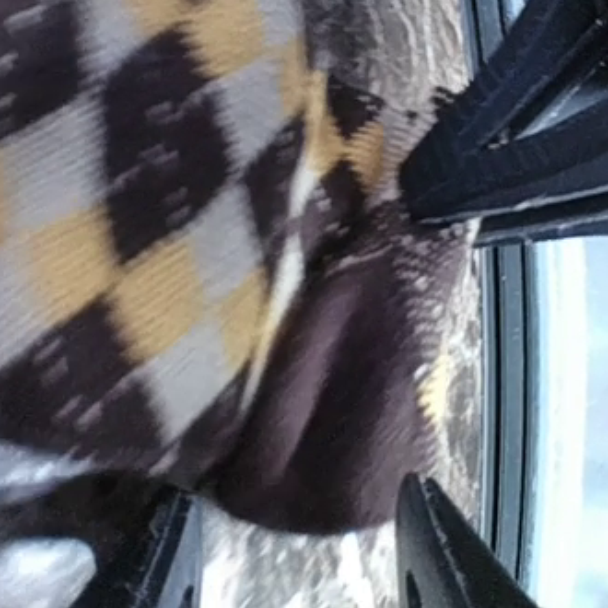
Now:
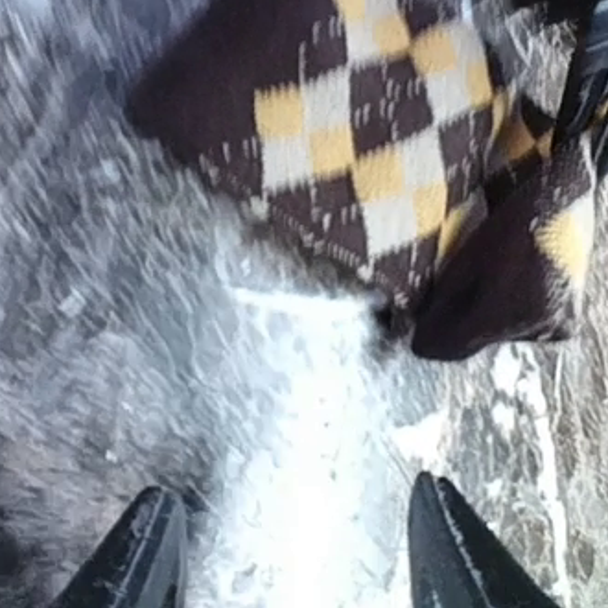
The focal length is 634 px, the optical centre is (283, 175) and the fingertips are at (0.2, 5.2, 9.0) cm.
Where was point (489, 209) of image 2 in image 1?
[307, 277]
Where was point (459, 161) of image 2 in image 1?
[270, 227]
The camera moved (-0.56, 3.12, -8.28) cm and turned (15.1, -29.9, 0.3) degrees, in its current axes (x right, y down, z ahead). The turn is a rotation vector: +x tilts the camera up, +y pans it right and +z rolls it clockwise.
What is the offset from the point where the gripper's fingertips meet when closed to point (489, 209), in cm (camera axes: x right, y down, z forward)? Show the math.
Same point in image 1: (307, 277)
Lens distortion: small
With the camera's turn undone = (307, 277) rotated by (-15.1, 29.9, -0.3) degrees = (705, 502)
Disparity in y = 502 - 209 = 293 px
Pixels from centre = 502 - 175 = 327 px
Depth = (focal length * move down - pixels from centre * move ahead) / disparity = (634 * 3.12 - 327 * (-8.28)) / 293 = (1978.08 - (-2707.56)) / 293 = 4685.64 / 293 = 16.0 cm
Right of the camera ~ 5.4 cm
Down from the camera ~ 0.9 cm
Offset = (right, down, depth) - fingertips = (5.4, 0.9, 16.0) - (0.2, 5.2, 9.0) = (5.2, -4.3, 7.0) cm
Is that point where the fingertips would close? no
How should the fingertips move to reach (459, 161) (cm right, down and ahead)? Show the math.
Same point in image 1: (270, 227)
Lens distortion: small
With the camera's turn undone = (270, 227) rotated by (-15.1, 29.9, -0.3) degrees = (645, 428)
Disparity in y = 428 - 161 = 267 px
Pixels from centre = 428 - 175 = 253 px
Depth = (focal length * move down - pixels from centre * move ahead) / disparity = (634 * 3.12 - 253 * (-8.28)) / 267 = (1978.08 - (-2094.84)) / 267 = 4072.92 / 267 = 15.3 cm
Right of the camera = (x - centre x) * depth / focal length = (459 - 283) * 15.3 / 634 = 4.2 cm
Down from the camera = (y - centre y) * depth / focal length = (161 - 175) * 15.3 / 634 = -0.3 cm
Offset = (right, down, depth) - fingertips = (4.2, -0.3, 15.3) - (0.2, 5.2, 9.0) = (4.0, -5.5, 6.3) cm
Is that point where the fingertips would close? no
